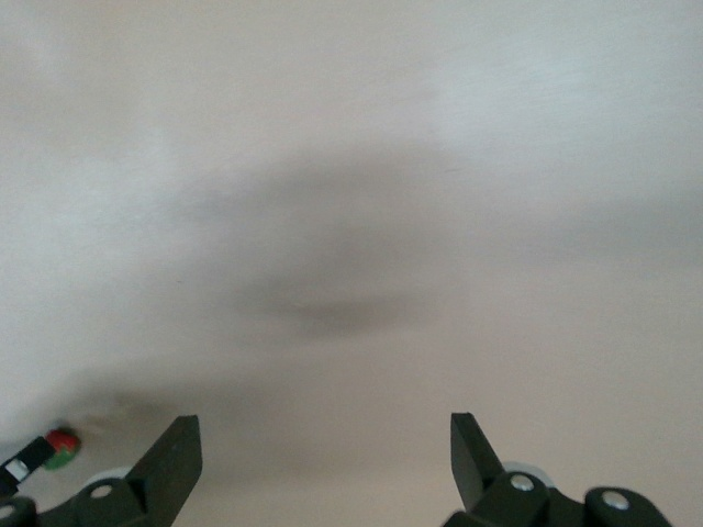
[request] Quick one: the spot at (313, 120) nearer the lens than the spot at (54, 264)? True or false?
[reply] True
[request] What's the camera depth reading for the spot at (37, 236)?
[reply] It's about 367 millimetres away.
[request] I'm wondering how far the spot at (335, 484) is from the spot at (109, 124).
[reply] Estimated: 368 millimetres.
[request] Of the spot at (21, 109) and the spot at (335, 484), which has the smaller depth?
[reply] It's the spot at (21, 109).
